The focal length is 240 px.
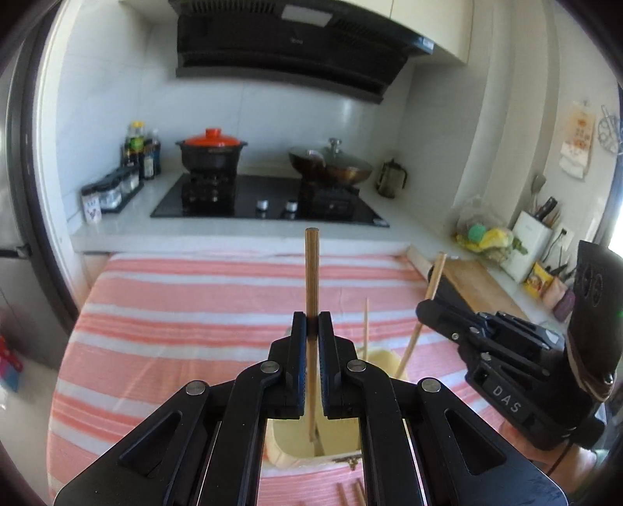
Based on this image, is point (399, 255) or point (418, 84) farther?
point (418, 84)

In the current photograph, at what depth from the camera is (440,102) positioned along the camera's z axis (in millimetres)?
761

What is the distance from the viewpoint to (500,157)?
0.685m

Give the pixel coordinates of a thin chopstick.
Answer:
(366, 327)

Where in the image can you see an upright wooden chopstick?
[312, 265]

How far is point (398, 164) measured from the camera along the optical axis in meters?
1.064

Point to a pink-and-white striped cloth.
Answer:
(175,311)

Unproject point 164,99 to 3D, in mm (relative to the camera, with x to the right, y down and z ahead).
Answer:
(-616, -674, 720)

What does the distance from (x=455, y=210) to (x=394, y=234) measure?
0.314m

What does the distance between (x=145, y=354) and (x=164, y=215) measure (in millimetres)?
406

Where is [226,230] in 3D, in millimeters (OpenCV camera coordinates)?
(-209, -68, 574)

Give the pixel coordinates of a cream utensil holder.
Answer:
(280, 455)

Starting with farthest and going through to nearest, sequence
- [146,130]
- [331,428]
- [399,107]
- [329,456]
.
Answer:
[399,107], [146,130], [331,428], [329,456]

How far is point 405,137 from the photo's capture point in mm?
1016

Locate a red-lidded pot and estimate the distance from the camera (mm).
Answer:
(212, 150), 633 mm

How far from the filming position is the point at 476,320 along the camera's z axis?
0.419 ft

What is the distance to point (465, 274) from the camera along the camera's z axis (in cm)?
58.4

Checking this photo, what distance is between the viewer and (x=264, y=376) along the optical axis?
0.068 m

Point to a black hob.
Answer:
(269, 199)

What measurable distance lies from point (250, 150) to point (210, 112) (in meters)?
0.259

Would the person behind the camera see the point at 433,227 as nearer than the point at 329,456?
No

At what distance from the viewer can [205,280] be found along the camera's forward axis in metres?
0.486

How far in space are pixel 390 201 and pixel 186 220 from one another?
89.1 cm
